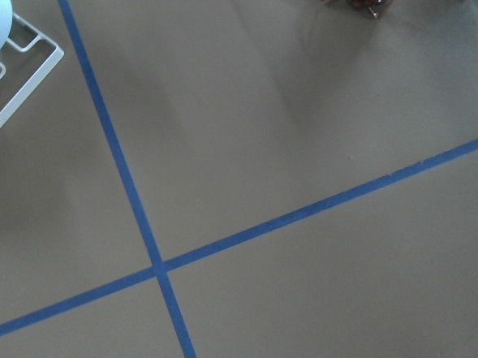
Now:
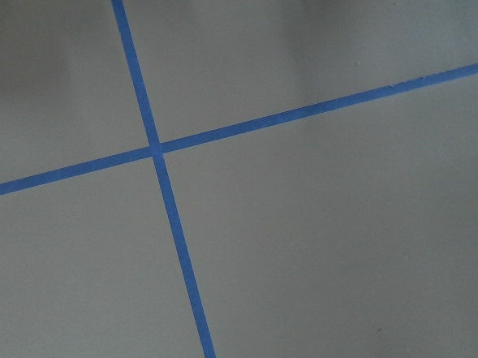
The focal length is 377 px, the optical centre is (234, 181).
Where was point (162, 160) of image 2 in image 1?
[167, 279]
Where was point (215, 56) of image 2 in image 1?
[209, 168]
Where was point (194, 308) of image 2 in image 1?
out of view
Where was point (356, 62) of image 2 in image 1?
[349, 156]
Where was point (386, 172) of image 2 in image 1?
[400, 264]
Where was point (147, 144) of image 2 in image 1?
[150, 265]
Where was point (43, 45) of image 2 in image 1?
[44, 180]
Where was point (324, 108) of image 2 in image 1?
[324, 206]
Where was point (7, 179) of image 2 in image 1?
[14, 316]
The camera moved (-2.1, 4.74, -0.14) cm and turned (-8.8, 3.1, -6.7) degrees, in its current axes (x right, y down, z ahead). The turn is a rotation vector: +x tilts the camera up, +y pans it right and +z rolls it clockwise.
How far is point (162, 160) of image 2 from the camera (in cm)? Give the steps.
Same point in image 1: (167, 279)
Lens distortion: small
With the camera's turn undone = (167, 279) rotated by (8.8, -3.1, 6.7) degrees = (140, 211)
Disparity in y = 211 - 160 = 51 px
Pixels from centre = 211 - 181 = 30 px
Depth = (focal length * move down - pixels from centre * move ahead) / disparity = (377 * 4.74 - 30 * (-0.14)) / 51 = (1786.98 - (-4.2)) / 51 = 1791.18 / 51 = 35.1 cm
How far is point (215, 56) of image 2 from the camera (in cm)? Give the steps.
Same point in image 1: (209, 168)
Lens distortion: small
With the camera's turn undone = (209, 168) rotated by (8.8, -3.1, 6.7) degrees = (193, 105)
Disparity in y = 105 - 56 = 49 px
Pixels from centre = 105 - 181 = -76 px
Depth = (focal length * move down - pixels from centre * move ahead) / disparity = (377 * 4.74 - (-76) * (-0.14)) / 49 = (1786.98 - 10.64) / 49 = 1776.34 / 49 = 36.3 cm
